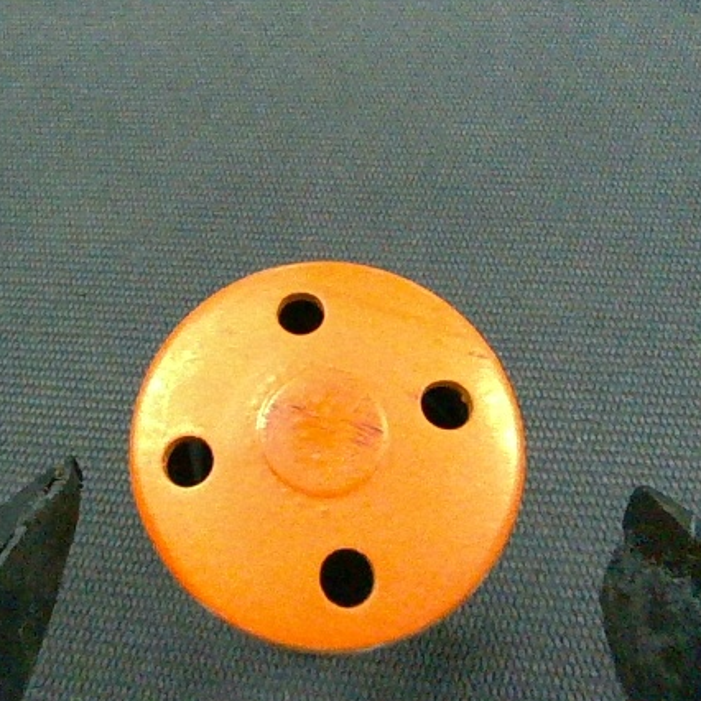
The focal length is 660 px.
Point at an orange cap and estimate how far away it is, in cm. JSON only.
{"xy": [328, 453], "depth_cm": 7.5}
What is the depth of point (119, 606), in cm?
14.0
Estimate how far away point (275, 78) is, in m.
0.207
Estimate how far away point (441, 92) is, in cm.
20.1
